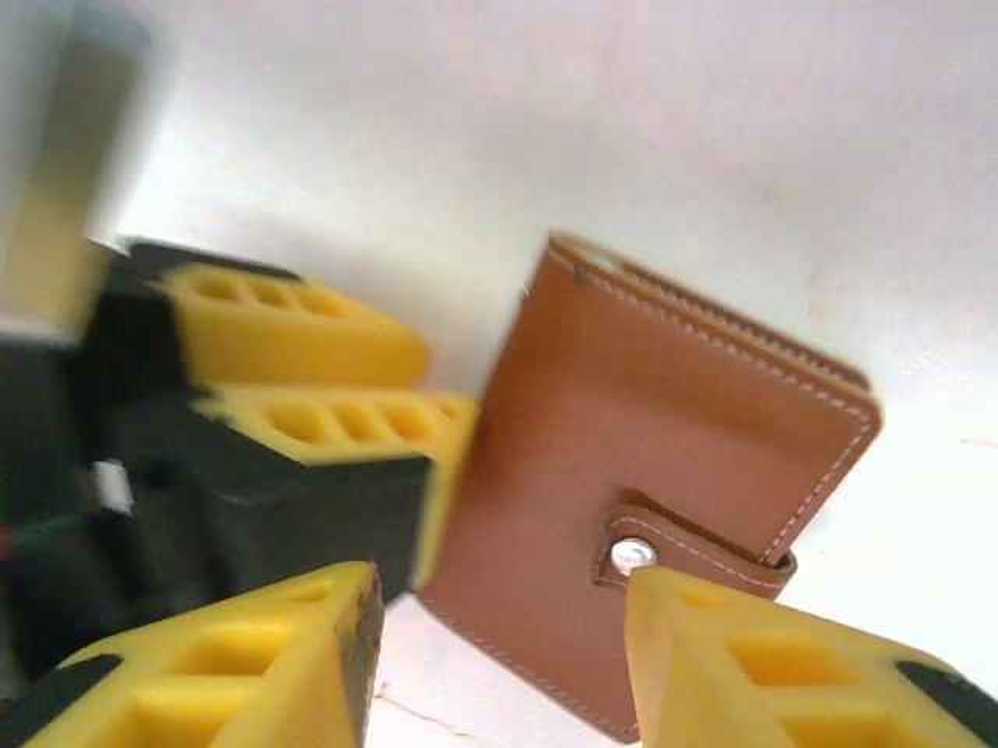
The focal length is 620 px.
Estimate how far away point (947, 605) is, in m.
0.132
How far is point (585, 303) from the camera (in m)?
0.130
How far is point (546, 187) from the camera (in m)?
0.145
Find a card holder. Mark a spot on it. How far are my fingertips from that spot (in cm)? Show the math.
Where the fingertips would meet: at (504, 593), depth ≈ 9.4 cm
Card holder: at (655, 421), depth ≈ 13.0 cm
Ahead = object depth - fingertip depth = 13.0 - 9.4 = 3.6 cm
Right of the fingertips ≈ 3.3 cm
Down from the fingertips ≈ -2.4 cm
Straight-line distance = sqrt(ahead^2 + right^2 + down^2) = sqrt(3.6^2 + 3.3^2 + (-2.4)^2) = 5.4 cm
